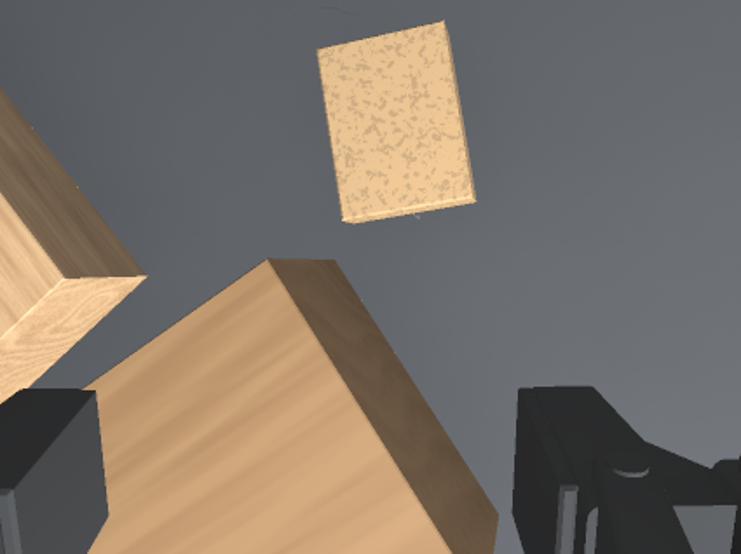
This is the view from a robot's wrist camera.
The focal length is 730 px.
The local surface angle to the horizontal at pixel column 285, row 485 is 0 deg.
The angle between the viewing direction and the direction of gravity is 13 deg.
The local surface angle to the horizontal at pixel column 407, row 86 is 0 deg.
